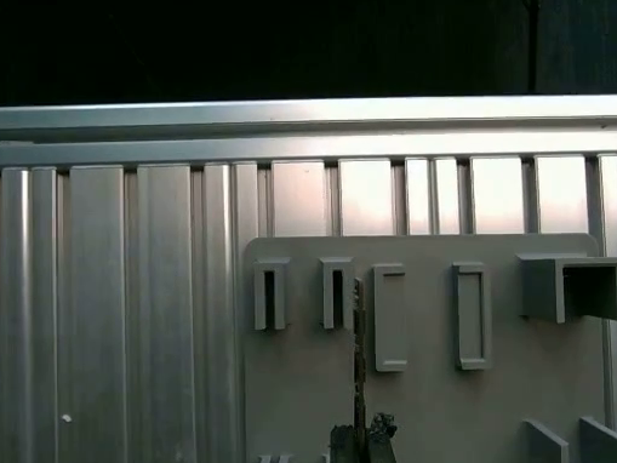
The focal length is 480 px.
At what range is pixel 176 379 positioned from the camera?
0.28 m

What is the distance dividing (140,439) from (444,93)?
103.1 centimetres

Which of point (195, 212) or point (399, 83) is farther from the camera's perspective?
point (399, 83)

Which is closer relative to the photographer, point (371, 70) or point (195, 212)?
point (195, 212)

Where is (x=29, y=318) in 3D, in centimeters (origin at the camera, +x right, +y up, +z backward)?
(-16.1, -5.0, -28.0)

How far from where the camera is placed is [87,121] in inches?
11.29

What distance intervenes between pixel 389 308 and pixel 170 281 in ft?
0.42

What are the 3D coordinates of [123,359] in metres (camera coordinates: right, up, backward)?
(-0.107, -0.074, -0.278)

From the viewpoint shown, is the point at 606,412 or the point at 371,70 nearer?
the point at 606,412

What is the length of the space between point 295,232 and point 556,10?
1.16 meters

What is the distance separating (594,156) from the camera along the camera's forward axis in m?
0.29

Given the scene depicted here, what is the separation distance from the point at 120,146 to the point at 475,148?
210 mm

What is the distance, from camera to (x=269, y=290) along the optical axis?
258 millimetres

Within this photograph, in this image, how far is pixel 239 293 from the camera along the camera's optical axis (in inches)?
11.00

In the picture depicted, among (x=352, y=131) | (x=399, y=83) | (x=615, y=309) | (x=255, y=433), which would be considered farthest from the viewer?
(x=399, y=83)

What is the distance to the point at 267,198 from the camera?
28.7 centimetres

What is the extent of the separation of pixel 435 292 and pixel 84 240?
0.21 m

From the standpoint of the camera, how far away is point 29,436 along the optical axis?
0.28 metres

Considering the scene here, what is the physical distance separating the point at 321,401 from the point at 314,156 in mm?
142

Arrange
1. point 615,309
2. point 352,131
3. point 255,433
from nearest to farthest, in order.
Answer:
point 615,309 → point 255,433 → point 352,131

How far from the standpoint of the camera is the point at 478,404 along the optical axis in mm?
269

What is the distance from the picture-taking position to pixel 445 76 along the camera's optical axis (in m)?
1.11

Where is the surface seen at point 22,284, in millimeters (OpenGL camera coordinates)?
(-165, -31, -281)
